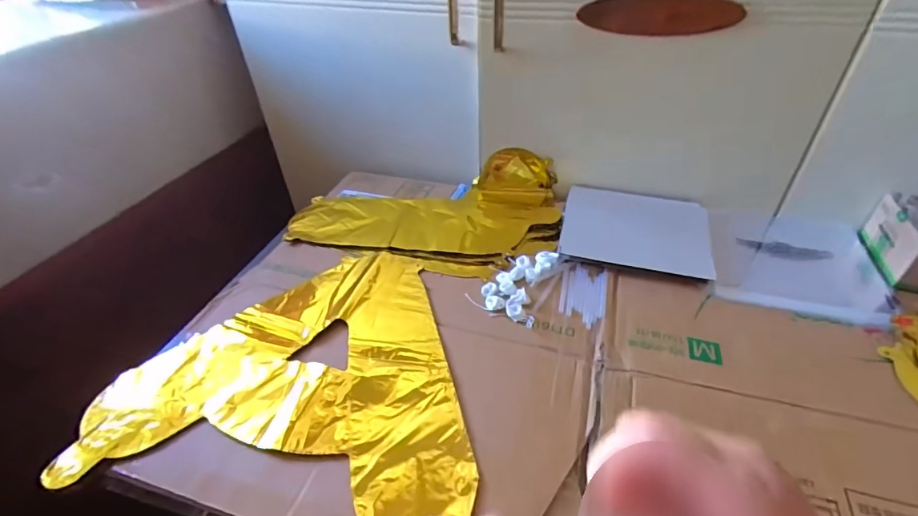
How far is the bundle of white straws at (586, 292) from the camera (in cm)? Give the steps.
Opposite edges: (586, 265), (586, 327)
Physical size ≈ 7.8 cm
Size in pixels = 327 - 265 = 62 px
Focal length ≈ 460 px
Distance = focal length × physical size / size in pixels = 460 × 7.8 / 62 = 57.9 cm
